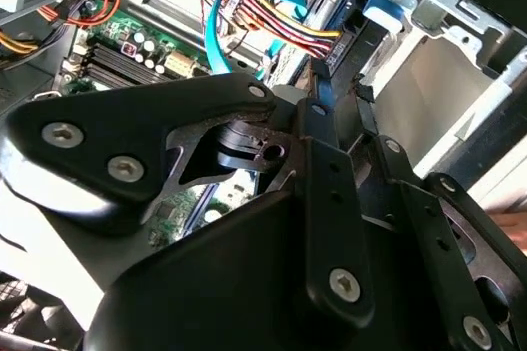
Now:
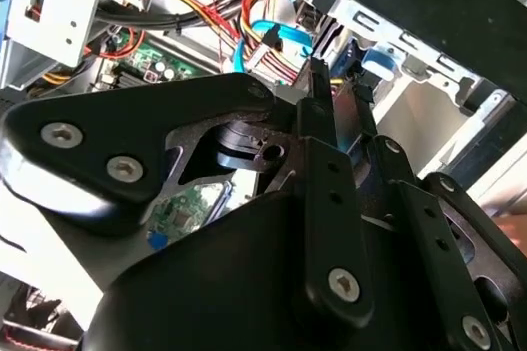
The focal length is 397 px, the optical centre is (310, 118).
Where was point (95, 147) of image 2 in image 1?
on the gripper
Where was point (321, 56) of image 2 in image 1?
[316, 14]
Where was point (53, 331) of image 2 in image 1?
[16, 331]
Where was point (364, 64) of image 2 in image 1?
[366, 12]
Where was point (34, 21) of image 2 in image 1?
out of view
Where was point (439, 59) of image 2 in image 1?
[459, 4]
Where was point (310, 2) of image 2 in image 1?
out of view
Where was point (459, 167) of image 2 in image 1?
[479, 143]
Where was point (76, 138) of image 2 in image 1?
on the gripper
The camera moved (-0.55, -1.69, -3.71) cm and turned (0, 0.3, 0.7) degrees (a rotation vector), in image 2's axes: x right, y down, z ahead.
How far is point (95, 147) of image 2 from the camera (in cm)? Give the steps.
Match in image 1: it moves with the camera, so can't triangulate
Depth ~ 7.1 cm
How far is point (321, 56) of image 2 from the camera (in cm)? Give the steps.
Match in image 1: (316, 14)
Lens distortion: small
Without the rotation = (316, 14) rotated by (0, -0.3, -0.7) degrees = (313, 14)
Disparity in y = 14 - 56 = -42 px
Pixels from centre = 14 - 118 = -104 px
Depth = (focal length * move down - pixels from centre * move ahead) / disparity = (397 * (-1.69) - (-104) * (-3.71)) / (-42) = (-670.93 - 385.84) / (-42) = -1056.77 / (-42) = 25.2 cm
